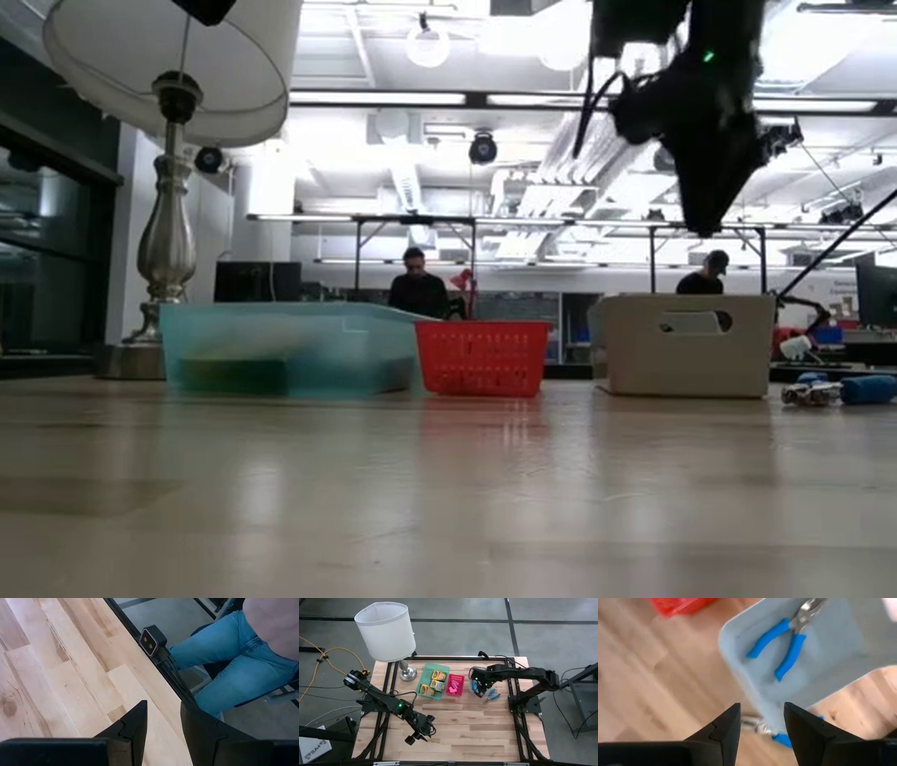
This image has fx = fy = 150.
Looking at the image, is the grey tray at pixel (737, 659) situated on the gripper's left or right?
left
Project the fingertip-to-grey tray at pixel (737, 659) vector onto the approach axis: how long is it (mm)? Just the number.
133
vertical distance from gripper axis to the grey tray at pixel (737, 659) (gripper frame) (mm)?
9 up
